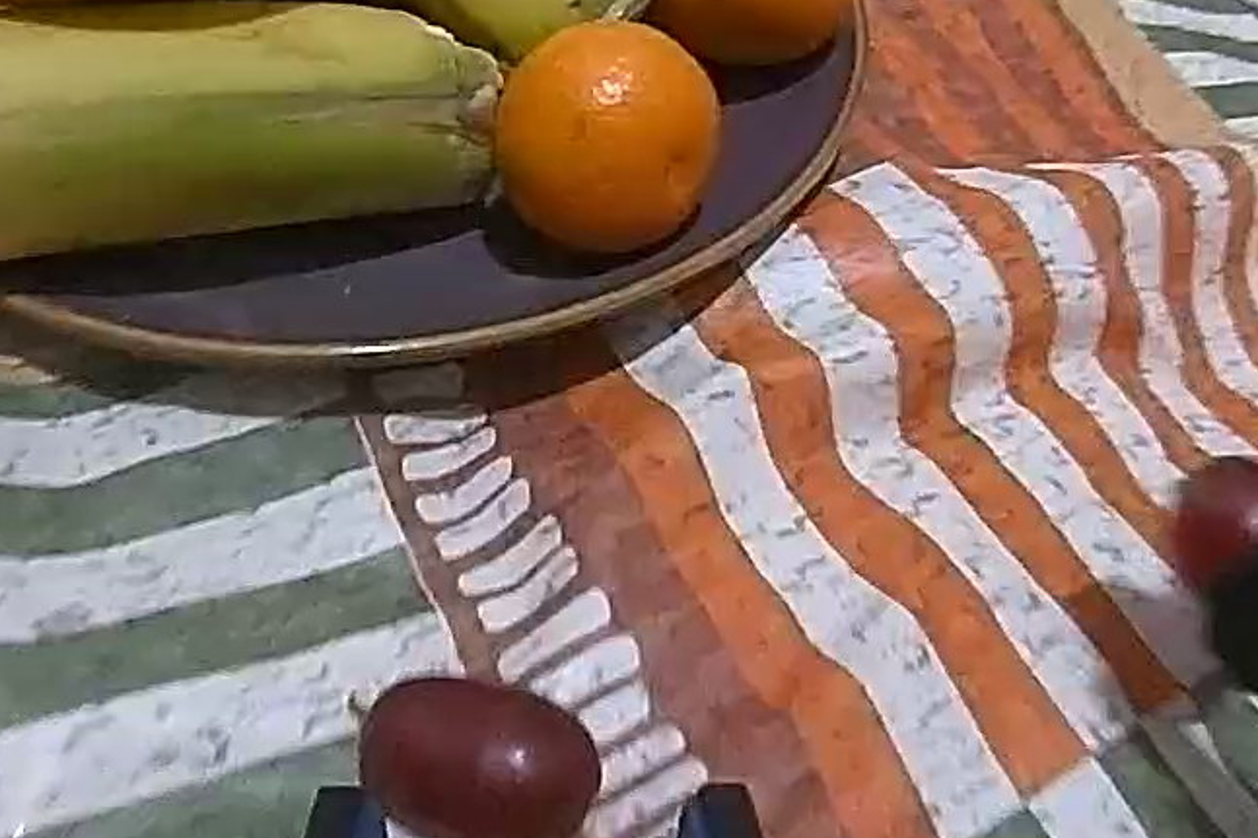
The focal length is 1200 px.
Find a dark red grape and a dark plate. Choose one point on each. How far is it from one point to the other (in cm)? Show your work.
Dark red grape: at (485, 765), depth: about 13.0 cm
Dark plate: at (323, 308), depth: about 16.7 cm
Difference across the image: about 6.2 cm
Depth difference = 16.7 - 13.0 = 3.7 cm
Distance = sqrt(difference across the image^2 + depth difference^2) = sqrt(6.2^2 + 3.7^2) = 7.2 cm
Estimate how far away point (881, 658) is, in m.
0.152
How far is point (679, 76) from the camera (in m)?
0.164
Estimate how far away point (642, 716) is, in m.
0.146
